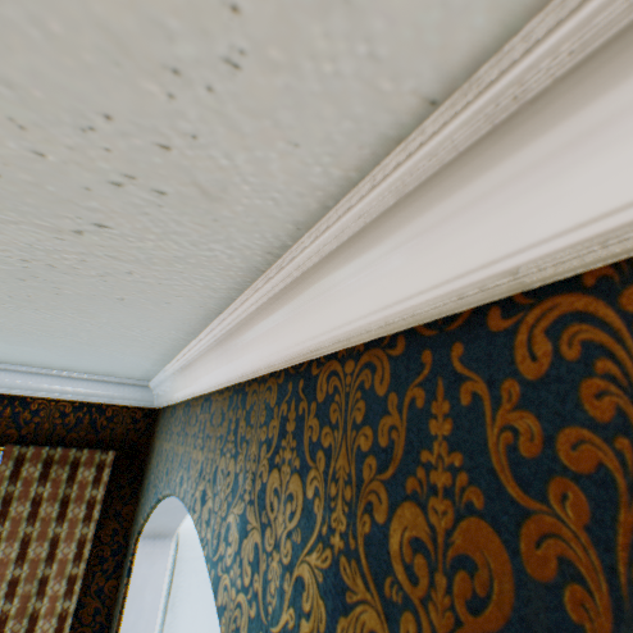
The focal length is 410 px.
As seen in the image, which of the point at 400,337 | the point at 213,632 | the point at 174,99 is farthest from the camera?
the point at 213,632

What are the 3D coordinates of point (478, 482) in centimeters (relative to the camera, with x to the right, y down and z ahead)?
(19, 19, 47)

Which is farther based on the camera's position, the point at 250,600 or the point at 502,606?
the point at 250,600

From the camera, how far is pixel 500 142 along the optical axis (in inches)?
17.1

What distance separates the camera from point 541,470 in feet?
1.33

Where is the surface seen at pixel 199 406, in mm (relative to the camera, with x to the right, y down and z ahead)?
(-578, 450, 2149)

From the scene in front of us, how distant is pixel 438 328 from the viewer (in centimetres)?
59

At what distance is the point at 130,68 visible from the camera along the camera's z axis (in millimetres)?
492

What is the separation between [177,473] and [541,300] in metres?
2.26

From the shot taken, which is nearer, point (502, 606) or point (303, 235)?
point (502, 606)

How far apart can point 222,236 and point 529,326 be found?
0.65 m

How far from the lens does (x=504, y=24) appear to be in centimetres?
38

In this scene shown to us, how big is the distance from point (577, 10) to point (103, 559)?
14.1ft

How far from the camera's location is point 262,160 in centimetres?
63

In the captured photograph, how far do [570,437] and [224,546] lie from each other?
119 centimetres

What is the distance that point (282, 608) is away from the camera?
34.0 inches

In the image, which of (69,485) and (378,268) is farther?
(69,485)

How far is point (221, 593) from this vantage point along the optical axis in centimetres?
123

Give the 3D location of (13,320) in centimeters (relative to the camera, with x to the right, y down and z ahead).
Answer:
(-129, 1, 189)

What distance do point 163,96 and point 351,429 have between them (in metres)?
0.60

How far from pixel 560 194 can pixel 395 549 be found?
1.67 feet

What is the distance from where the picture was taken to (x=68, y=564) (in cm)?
333

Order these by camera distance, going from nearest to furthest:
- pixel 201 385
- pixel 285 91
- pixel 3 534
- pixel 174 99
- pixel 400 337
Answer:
pixel 285 91, pixel 174 99, pixel 400 337, pixel 201 385, pixel 3 534
